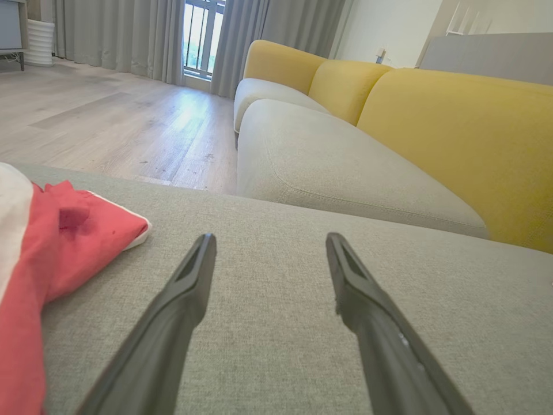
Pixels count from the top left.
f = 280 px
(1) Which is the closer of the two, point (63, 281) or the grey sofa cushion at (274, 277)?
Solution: It's point (63, 281).
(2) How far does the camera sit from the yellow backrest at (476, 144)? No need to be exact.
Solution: Close to 0.81 m.
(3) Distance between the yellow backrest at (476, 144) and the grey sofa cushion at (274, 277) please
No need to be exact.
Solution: Close to 0.85 m.
